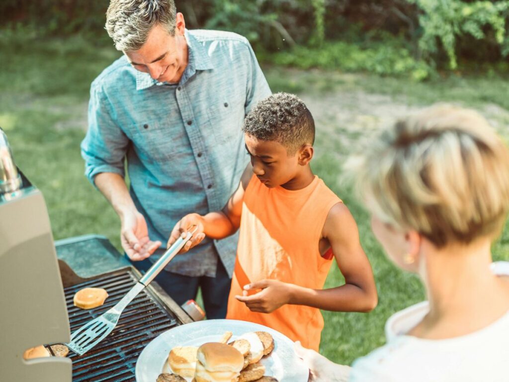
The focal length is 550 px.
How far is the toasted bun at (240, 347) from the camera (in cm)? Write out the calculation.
Endpoints: (232, 341), (248, 354)
Real size ≈ 5.6 cm
Size in the image = √((248 - 232)² + (354 - 341)²) = 21 px
Depth = focal length × real size / size in the image = 550 × 5.6 / 21 = 146.7 cm
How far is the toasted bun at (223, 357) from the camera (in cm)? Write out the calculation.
Endpoints: (196, 356), (243, 358)
Real size ≈ 12.1 cm
Size in the image = √((243 - 196)² + (358 - 356)²) = 47 px
Depth = focal length × real size / size in the image = 550 × 12.1 / 47 = 141.6 cm
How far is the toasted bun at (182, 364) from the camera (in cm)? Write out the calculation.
Endpoints: (185, 346), (185, 378)
Real size ≈ 8.7 cm
Size in the image = 378 - 346 = 32 px
Depth = focal length × real size / size in the image = 550 × 8.7 / 32 = 149.5 cm
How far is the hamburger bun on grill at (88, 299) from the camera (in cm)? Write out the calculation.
Endpoints: (73, 301), (108, 294)
Real size ≈ 12.6 cm
Size in the image = √((108 - 73)² + (301 - 294)²) = 36 px
Depth = focal length × real size / size in the image = 550 × 12.6 / 36 = 192.5 cm
